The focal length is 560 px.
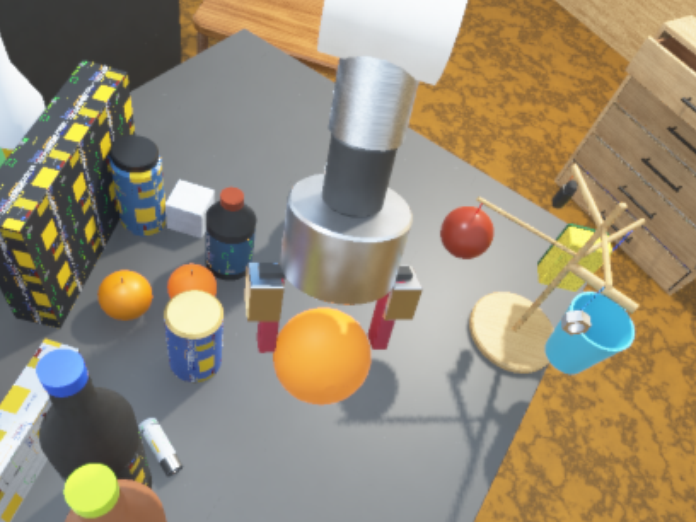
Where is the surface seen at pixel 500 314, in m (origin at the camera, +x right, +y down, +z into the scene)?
(0.242, 0.086, 0.875)

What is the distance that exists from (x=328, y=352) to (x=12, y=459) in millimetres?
365

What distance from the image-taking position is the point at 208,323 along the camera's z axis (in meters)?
0.641

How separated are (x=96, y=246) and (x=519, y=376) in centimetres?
63.5

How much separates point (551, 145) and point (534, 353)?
1.669 m

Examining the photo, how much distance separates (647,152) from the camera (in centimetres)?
181.7

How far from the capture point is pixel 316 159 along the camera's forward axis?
1023mm

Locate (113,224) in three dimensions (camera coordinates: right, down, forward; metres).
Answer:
(-0.338, -0.051, 0.833)

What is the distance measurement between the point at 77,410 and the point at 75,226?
35.1 centimetres

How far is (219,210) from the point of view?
2.451 ft

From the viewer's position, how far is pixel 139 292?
2.379 feet

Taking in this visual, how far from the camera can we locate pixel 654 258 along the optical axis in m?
1.909

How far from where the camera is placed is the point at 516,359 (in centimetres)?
82.9

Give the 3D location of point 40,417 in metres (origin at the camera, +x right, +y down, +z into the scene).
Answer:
(-0.318, 0.163, 0.581)

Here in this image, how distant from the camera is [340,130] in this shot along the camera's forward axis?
1.091 feet

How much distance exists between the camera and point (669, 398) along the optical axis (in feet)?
5.410
